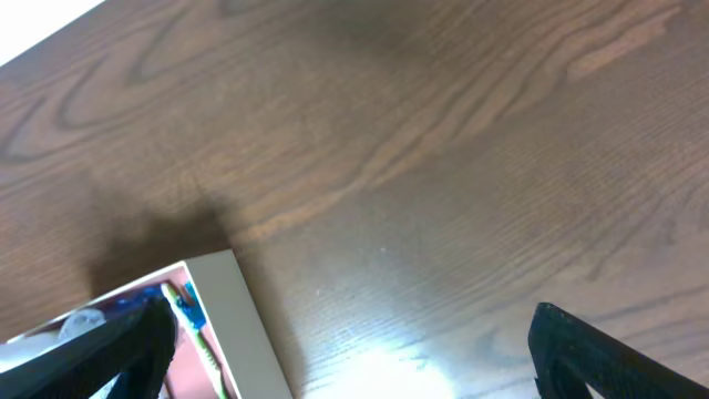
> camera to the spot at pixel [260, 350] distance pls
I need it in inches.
14.2
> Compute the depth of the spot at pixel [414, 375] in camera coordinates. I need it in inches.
14.3
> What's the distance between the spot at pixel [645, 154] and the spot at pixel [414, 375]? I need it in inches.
12.2
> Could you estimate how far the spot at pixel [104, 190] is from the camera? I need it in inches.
16.5
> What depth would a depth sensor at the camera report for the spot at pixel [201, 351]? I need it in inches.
15.4
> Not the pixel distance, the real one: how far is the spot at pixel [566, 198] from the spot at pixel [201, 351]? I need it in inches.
16.2
